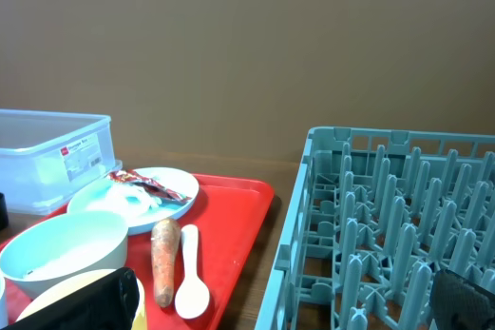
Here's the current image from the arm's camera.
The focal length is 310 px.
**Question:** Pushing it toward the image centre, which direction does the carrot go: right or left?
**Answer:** right

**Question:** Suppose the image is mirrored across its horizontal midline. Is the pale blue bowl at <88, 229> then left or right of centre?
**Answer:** left

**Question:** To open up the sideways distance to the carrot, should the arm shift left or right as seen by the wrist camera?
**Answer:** right

